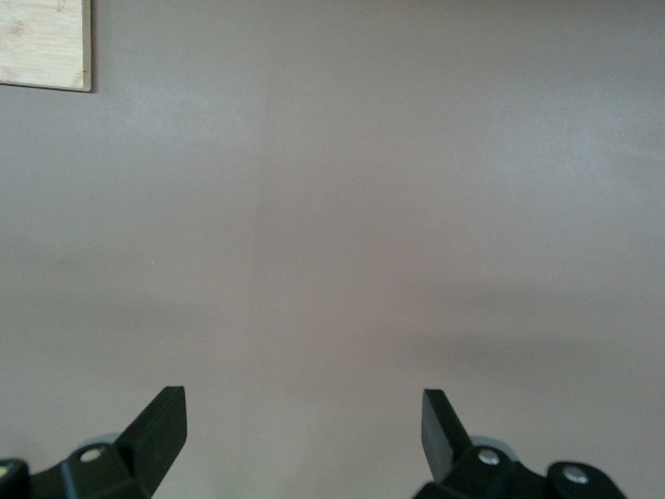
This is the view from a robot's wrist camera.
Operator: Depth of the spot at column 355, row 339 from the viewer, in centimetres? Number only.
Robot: 57.4
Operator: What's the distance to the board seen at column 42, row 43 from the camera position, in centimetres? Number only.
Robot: 51.5
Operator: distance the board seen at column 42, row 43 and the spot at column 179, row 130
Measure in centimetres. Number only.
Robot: 20.3
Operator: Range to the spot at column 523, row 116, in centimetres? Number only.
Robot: 51.8
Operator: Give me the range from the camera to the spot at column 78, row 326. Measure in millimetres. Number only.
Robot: 580
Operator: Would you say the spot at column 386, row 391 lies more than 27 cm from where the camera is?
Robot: yes
